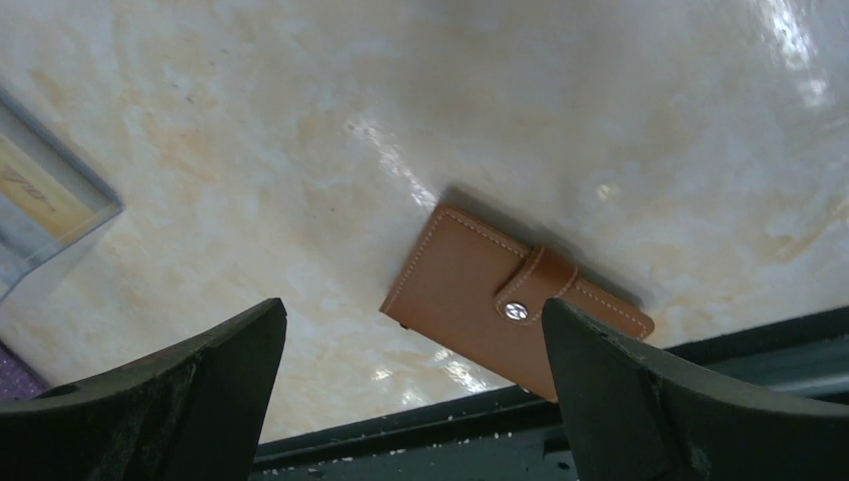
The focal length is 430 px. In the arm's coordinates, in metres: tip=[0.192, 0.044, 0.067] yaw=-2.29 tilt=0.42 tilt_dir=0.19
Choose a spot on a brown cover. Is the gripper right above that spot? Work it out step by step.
Brown cover: pixel (470, 273)
Where the gripper would land: (449, 235)
Error right in the image ~ 0.010 m
Error up in the image ~ -0.018 m
Image right, in the arm's axes = (cos(yaw), sin(yaw)) = (cos(-2.29), sin(-2.29)) = (-0.659, -0.752)
Image up, in the arm's axes = (-sin(yaw), cos(yaw)) = (0.752, -0.659)
Move = error right * image right + error up * image up = 0.010 * (-0.659, -0.752) + (-0.018) * (0.752, -0.659) = (-0.020, 0.004) m
New position = tip + move = (0.192, 0.044) + (-0.020, 0.004) = (0.172, 0.048) m
Length of the move = sqrt((-0.020)**2 + 0.004**2) = 0.02040 m
Lined up (within 0.02 m)? 0.02040 >= 0.02, so no
